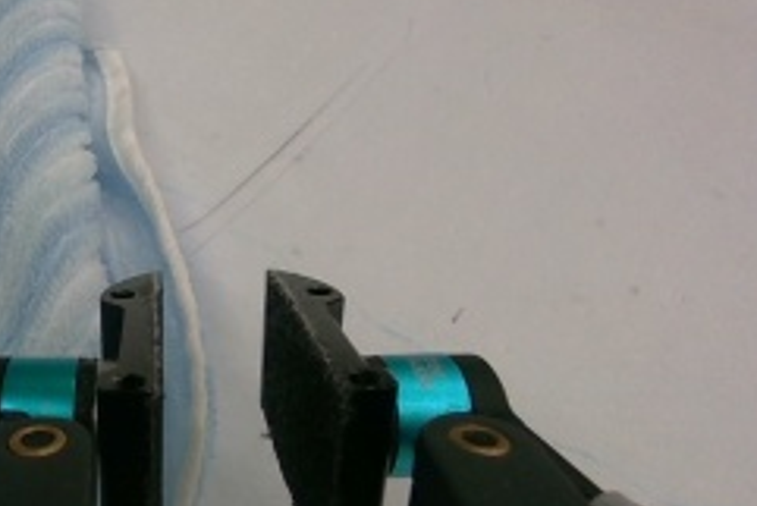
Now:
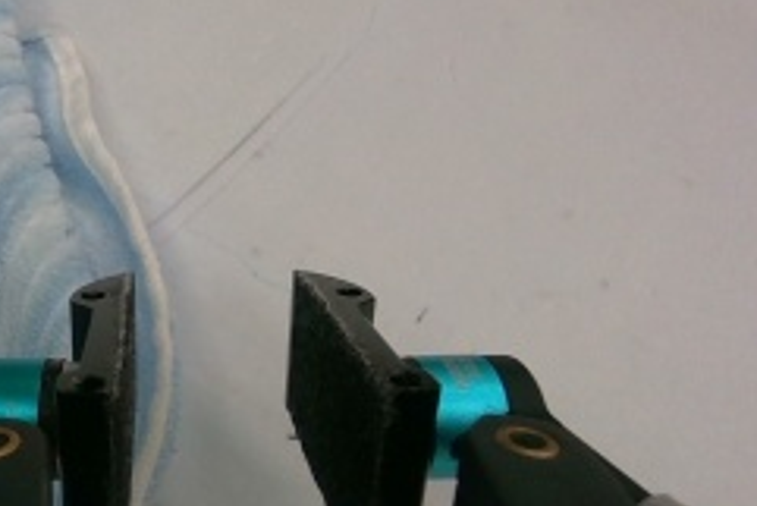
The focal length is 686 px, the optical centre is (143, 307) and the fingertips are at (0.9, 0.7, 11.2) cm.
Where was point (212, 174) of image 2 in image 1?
[254, 177]
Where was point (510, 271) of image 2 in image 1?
[542, 276]
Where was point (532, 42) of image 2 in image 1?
[565, 54]
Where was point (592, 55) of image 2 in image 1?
[624, 67]
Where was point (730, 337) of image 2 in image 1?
out of view
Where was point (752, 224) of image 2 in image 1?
out of view
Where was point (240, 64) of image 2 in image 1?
[283, 71]
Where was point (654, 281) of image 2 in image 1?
[684, 289]
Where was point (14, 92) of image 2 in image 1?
[73, 99]
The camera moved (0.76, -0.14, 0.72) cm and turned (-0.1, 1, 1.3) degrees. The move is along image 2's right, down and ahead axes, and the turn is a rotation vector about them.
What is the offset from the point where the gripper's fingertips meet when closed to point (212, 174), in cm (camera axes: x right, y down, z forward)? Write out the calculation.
Match in image 1: (254, 177)
Lens distortion: small
Corrected for the turn = (254, 177) rotated by (0.1, -1, -1.3) degrees = (239, 174)
Disparity in x = 239 - 212 = 27 px
Pixels from centre = 239 - 143 = 96 px
Depth = (focal length · move right - pixels from centre · move ahead) / disparity = (686 · 0.76 - 96 · 0.72) / 27 = (521.36 - 69.12) / 27 = 452.24 / 27 = 16.7 cm
Right of the camera = (x - centre x) · depth / focal length = (212 - 143) · 16.7 / 686 = 1.7 cm
Down from the camera = (y - centre y) · depth / focal length = (174 - 307) · 16.7 / 686 = -3.2 cm
From the fingertips = (right, down, depth) - fingertips = (1.7, -3.2, 16.7) - (0.9, 0.7, 11.2) = (0.8, -3.9, 5.5) cm
Between the fingers? no
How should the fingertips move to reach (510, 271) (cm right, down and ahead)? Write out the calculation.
Match in image 1: (542, 276)
Lens distortion: small, but there's too little parallax to triangulate reliably
Depth by eye ≈ 14.7 cm
Right of the camera = (x - centre x) · depth / focal length = (510 - 143) · 14.7 / 686 = 7.9 cm
Down from the camera = (y - centre y) · depth / focal length = (271 - 307) · 14.7 / 686 = -0.8 cm
From the fingertips = (right, down, depth) - fingertips = (7.9, -0.8, 14.7) - (0.9, 0.7, 11.2) = (7.0, -1.5, 3.5) cm
Between the fingers? no
